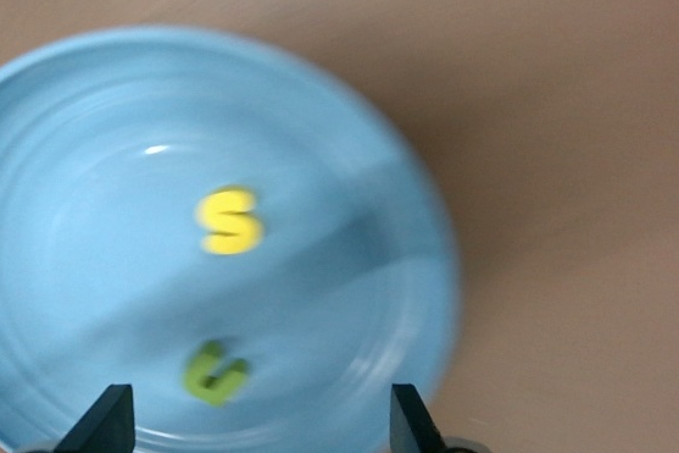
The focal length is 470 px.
Q: What is the remaining forward travel for the fingers to reach the blue plate at (9, 165)?
A: Approximately 0.9 centimeters.
Q: Looking down from my wrist, is the blue plate at (9, 165) off to my left?
A: Yes.
Q: Is the blue plate at (9, 165) higher or lower than the gripper's aim point in the wrist camera, and by what distance?
A: Up 8.1 centimeters.
